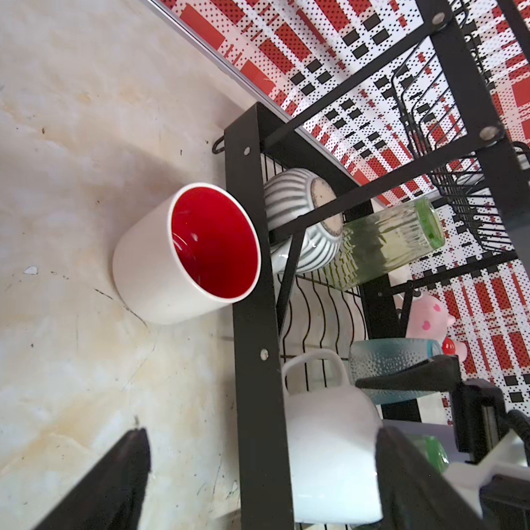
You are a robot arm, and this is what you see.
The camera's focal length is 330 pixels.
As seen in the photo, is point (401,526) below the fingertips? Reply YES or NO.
YES.
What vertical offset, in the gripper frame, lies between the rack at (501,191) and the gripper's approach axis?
0.034 m up.
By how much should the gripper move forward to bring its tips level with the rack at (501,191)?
0.123 m.
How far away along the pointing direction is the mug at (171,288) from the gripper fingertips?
0.120 m.
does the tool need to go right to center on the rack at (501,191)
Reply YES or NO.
YES.
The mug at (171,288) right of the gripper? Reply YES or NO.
NO.
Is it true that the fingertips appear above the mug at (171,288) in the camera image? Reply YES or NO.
NO.
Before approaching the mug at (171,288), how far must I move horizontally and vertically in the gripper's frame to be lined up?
0.057 m left / 0.025 m down.
